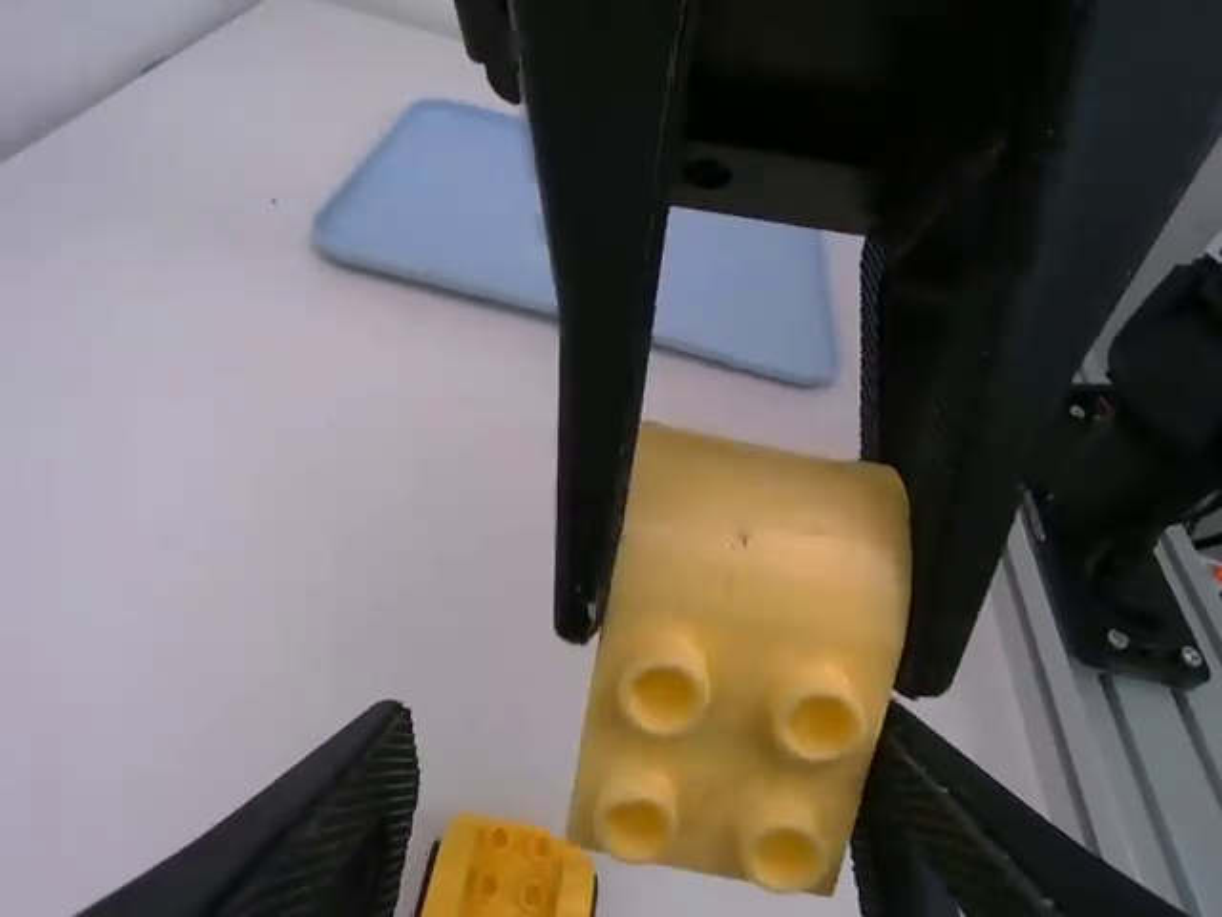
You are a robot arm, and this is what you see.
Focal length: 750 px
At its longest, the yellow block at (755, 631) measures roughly 5cm.
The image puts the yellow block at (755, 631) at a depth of 8cm.
